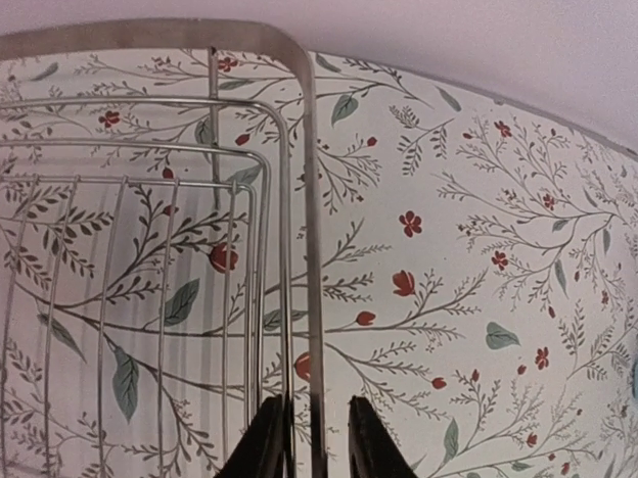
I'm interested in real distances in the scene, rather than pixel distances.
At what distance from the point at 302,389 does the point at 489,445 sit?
13.2 centimetres

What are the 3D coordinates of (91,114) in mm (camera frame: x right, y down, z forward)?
(-157, -85, 195)

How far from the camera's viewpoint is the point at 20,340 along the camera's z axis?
0.143m

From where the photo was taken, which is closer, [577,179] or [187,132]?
[187,132]

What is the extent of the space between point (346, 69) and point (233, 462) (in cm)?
26.2

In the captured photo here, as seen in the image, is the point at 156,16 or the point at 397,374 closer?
the point at 397,374

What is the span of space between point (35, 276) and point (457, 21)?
34.7 cm

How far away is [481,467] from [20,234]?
32.5cm

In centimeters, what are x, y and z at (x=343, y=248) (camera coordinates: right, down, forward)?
(1.4, 0.6, 20.2)

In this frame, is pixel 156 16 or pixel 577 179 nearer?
pixel 156 16

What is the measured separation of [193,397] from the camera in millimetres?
159

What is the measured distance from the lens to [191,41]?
0.323 feet

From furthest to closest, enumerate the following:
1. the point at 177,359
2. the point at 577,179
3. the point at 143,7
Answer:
the point at 577,179 → the point at 143,7 → the point at 177,359

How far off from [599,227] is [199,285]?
0.351 m

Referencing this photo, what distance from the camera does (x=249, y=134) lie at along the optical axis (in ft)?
0.700

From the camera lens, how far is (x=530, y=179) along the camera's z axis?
258mm

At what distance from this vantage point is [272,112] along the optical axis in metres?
0.217

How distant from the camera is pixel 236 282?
0.183 metres

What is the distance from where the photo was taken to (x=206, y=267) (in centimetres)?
18.2

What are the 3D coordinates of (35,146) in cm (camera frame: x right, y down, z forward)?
(-19.5, -6.3, 17.9)

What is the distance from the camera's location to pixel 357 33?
0.247 metres

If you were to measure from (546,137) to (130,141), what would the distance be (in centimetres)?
35.8

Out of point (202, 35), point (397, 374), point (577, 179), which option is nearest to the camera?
point (202, 35)
